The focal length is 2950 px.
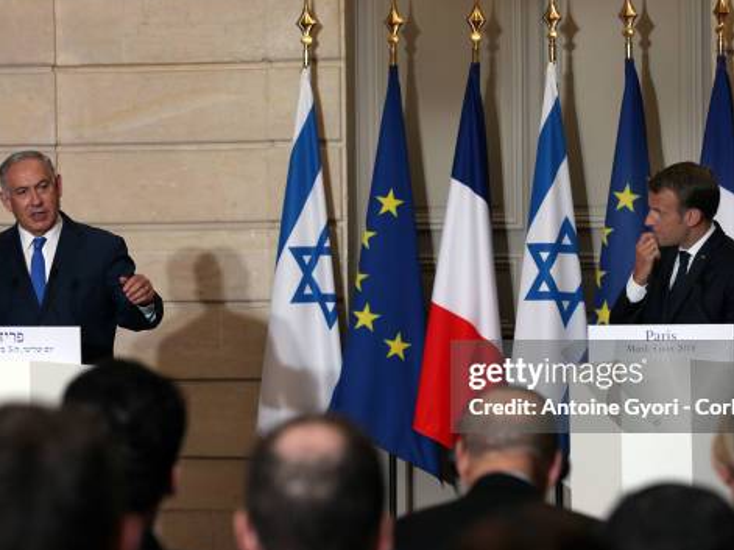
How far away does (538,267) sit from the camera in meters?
13.9

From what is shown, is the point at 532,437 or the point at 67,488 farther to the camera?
the point at 532,437

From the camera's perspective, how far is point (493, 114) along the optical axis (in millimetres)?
14908

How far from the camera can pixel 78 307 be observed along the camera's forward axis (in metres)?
11.2

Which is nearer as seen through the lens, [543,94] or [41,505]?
[41,505]

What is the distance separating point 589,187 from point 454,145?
74cm

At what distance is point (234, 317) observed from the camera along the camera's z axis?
48.1 feet

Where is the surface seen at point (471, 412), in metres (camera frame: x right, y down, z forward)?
(0.25, 0.33, 7.03)

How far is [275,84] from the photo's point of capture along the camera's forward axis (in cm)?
1463

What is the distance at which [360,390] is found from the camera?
1401cm

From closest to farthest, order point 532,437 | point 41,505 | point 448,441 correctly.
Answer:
point 41,505, point 532,437, point 448,441

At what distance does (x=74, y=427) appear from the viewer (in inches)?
122

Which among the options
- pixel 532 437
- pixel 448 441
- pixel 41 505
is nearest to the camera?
pixel 41 505

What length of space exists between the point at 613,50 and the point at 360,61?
4.30 ft

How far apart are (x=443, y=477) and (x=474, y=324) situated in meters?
0.95

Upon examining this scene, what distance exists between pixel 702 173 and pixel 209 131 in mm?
4028

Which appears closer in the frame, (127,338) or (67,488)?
(67,488)

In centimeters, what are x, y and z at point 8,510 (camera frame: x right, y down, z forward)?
(-36, 24, 297)

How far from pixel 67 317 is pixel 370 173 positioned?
408 centimetres

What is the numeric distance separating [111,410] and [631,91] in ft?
29.9

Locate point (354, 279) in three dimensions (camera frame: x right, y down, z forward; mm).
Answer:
(-63, 23, 14773)

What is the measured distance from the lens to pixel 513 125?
1487 cm

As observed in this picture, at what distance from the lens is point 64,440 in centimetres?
305
